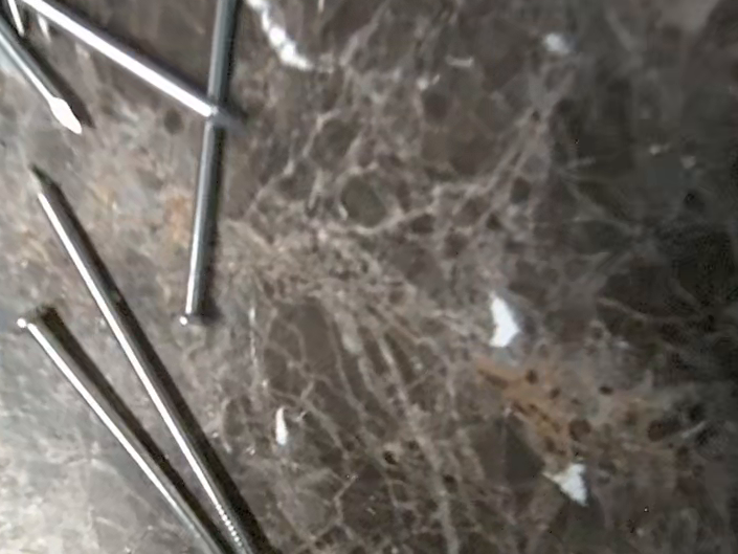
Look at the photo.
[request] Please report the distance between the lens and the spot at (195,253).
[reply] 0.115 metres.
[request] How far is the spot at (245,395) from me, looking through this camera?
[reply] 0.119 metres.
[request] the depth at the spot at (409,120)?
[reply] 0.124 metres.
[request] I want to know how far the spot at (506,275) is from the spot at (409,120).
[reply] 0.028 metres.
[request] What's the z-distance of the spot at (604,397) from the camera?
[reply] 0.130 metres.
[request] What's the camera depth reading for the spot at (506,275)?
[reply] 0.127 metres.
